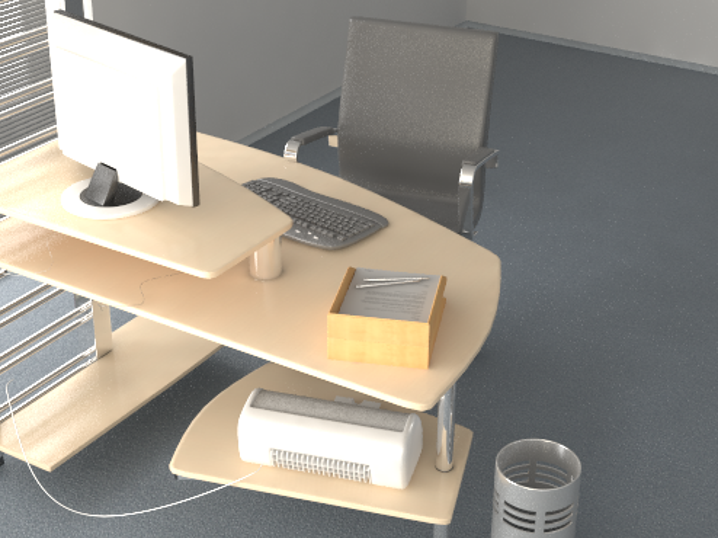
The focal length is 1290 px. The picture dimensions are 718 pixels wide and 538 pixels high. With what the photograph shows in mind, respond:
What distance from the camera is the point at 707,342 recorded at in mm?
4366

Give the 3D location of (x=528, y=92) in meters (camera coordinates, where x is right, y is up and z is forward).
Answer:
(0.87, 0.90, 6.53)

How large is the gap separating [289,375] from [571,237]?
1799 mm

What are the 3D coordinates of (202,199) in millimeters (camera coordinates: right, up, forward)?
(-391, 174, 3242)

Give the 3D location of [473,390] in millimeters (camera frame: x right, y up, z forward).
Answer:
(363, -384, 4099)

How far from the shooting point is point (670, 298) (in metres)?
4.63

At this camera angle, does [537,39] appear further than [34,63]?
Yes

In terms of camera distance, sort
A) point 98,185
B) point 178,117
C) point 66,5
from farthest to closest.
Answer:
point 66,5 → point 98,185 → point 178,117

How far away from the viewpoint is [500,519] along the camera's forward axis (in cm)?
317

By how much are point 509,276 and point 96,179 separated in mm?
1989

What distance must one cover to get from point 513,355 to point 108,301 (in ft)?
5.34

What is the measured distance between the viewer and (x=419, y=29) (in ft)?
13.2

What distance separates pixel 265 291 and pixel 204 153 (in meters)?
0.89

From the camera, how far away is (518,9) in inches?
288

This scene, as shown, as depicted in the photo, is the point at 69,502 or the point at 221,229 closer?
the point at 221,229

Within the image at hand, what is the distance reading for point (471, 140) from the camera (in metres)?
4.03

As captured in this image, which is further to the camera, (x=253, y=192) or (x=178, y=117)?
(x=253, y=192)

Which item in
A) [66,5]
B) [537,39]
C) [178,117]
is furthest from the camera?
[537,39]

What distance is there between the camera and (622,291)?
4.68 m

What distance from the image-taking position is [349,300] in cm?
297

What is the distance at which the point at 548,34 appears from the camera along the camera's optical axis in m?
7.28

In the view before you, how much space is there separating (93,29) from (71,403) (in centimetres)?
118

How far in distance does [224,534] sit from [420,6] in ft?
13.7
